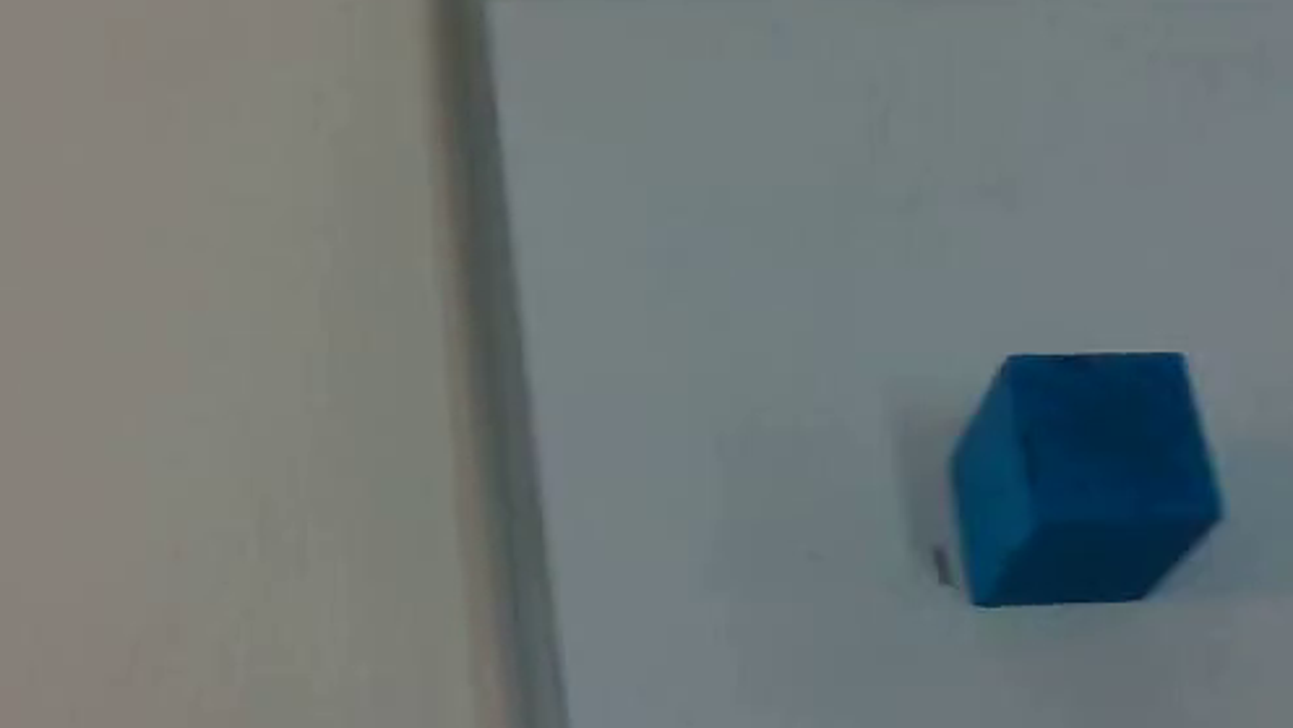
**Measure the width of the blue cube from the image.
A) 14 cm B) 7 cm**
B) 7 cm

